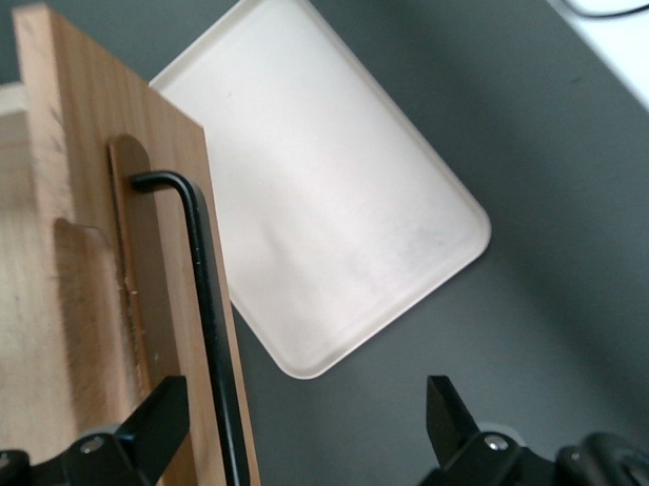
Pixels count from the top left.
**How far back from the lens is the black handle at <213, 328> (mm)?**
168 millimeters.

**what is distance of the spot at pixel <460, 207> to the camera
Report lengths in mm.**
432 millimeters.

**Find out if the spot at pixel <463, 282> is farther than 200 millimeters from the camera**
Yep.

